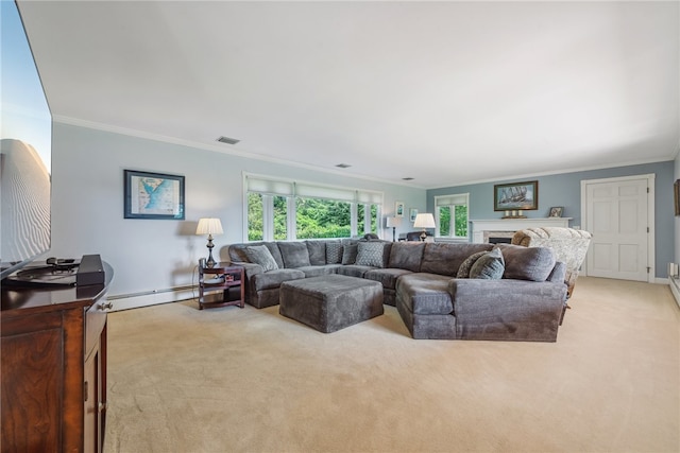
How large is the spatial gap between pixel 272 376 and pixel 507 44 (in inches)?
112

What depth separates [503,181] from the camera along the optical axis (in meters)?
7.32

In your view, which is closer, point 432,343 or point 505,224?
point 432,343

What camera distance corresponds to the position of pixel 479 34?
75.0 inches

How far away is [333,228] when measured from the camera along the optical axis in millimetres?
6441

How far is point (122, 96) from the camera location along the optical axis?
2.79 metres

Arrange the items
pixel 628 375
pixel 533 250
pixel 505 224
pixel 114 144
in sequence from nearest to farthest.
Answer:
pixel 628 375, pixel 533 250, pixel 114 144, pixel 505 224

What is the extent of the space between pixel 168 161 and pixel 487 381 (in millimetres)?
4473

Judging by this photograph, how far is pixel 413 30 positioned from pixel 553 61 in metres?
1.19

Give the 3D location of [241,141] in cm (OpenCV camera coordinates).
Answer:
(-146, -126, 429)

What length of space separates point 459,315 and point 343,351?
3.76 feet

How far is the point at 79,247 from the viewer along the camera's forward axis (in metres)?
3.41

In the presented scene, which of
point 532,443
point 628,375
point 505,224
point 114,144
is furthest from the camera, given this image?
point 505,224

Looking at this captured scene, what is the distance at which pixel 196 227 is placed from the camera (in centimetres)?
430

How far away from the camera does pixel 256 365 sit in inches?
86.3

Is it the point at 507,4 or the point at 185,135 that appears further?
the point at 185,135

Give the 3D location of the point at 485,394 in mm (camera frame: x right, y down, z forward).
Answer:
(916, 1060, 1822)

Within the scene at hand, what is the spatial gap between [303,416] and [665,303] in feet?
16.9

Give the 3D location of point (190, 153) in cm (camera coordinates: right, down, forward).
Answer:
(-221, -109, 428)

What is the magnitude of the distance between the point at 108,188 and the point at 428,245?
434 centimetres

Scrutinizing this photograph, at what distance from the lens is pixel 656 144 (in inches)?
173

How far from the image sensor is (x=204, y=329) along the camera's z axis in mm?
2977
